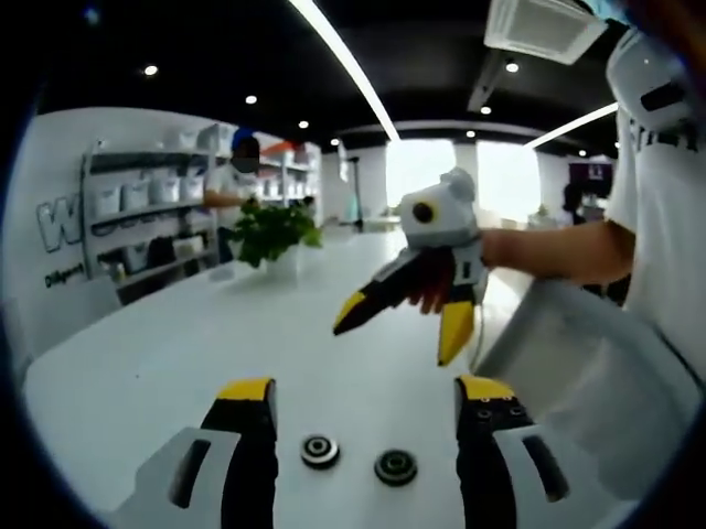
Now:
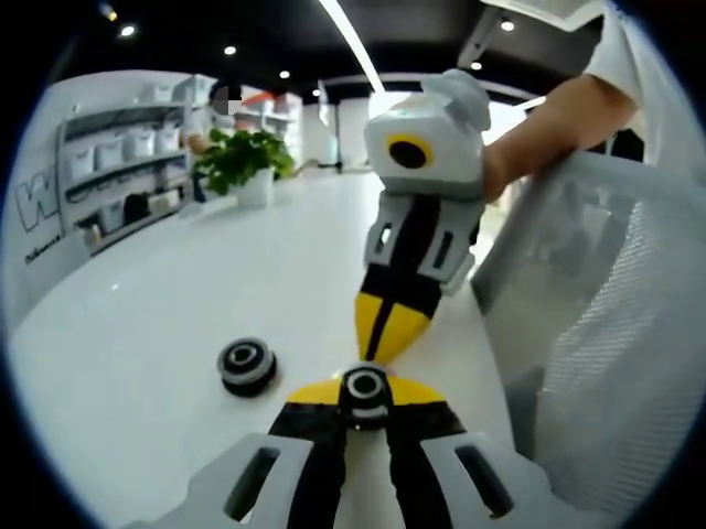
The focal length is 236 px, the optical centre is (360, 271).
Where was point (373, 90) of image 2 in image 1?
[389, 139]
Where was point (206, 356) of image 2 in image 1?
[283, 441]
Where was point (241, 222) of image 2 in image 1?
[276, 300]
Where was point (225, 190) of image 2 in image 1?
[258, 263]
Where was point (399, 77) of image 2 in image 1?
[414, 125]
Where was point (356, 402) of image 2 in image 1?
[391, 472]
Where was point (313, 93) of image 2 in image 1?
[331, 142]
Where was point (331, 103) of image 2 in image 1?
[350, 160]
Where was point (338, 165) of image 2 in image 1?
[358, 223]
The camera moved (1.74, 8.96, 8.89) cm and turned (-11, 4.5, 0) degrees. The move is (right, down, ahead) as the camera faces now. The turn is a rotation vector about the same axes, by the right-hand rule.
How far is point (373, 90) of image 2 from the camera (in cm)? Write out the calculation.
Match in image 1: (389, 139)
Lens distortion: too large to triangulate
Estimated depth ≈ 405.6 cm
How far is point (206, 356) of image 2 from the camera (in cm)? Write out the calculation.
Match in image 1: (283, 441)
Lens distortion: too large to triangulate
Estimated depth ≈ 15.7 cm
